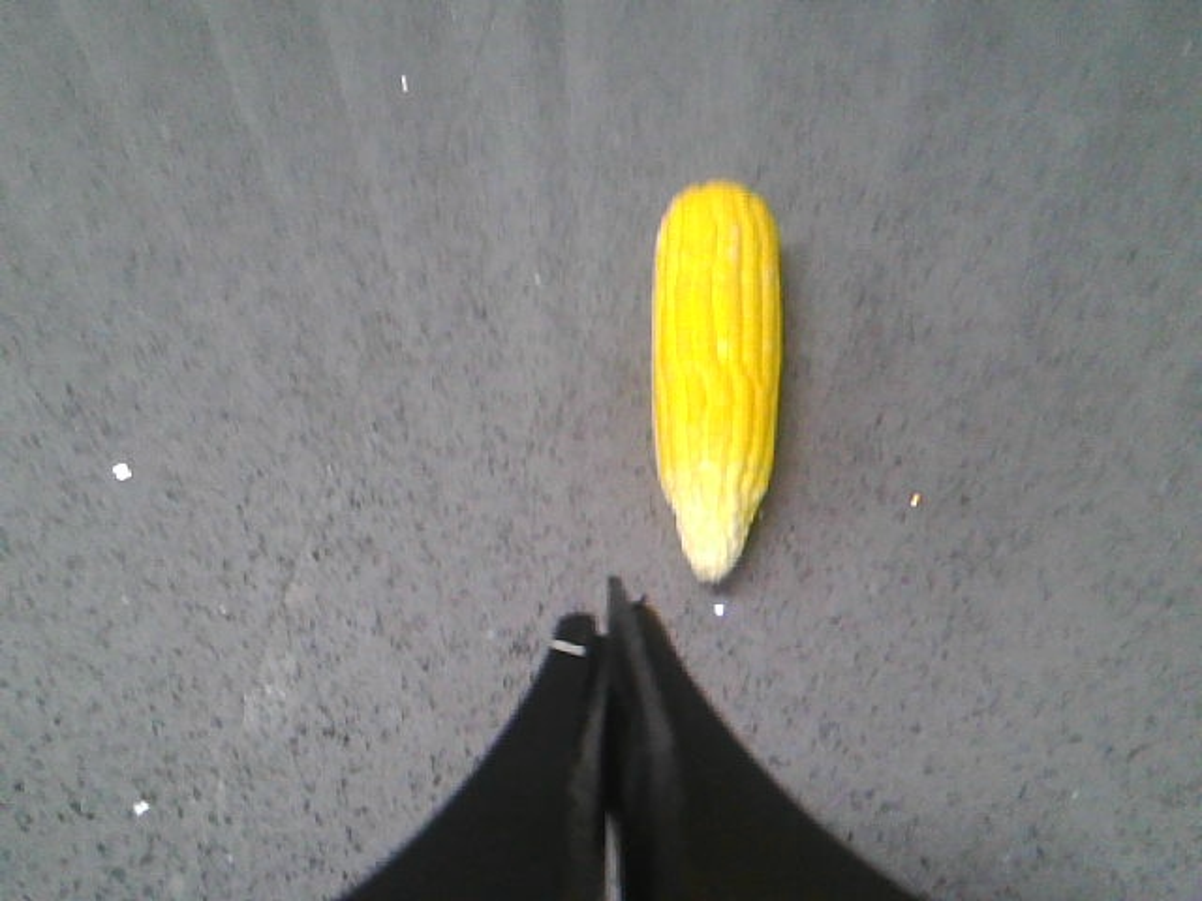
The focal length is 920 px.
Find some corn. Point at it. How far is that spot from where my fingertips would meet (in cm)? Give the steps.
Where the fingertips would meet: at (619, 682), depth ≈ 11.7 cm
Corn: at (716, 320), depth ≈ 33.7 cm
Forward = object depth − fingertip depth = 33.7 − 11.7 = 22.0 cm
Right of the fingertips ≈ 4.1 cm
Down from the fingertips ≈ -7.2 cm
Distance = √(forward² + right² + down²) = √(22.0² + 4.1² + (-7.2)²) = 23.5 cm
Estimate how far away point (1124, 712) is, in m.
0.29
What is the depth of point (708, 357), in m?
0.33
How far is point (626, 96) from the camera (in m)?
0.52
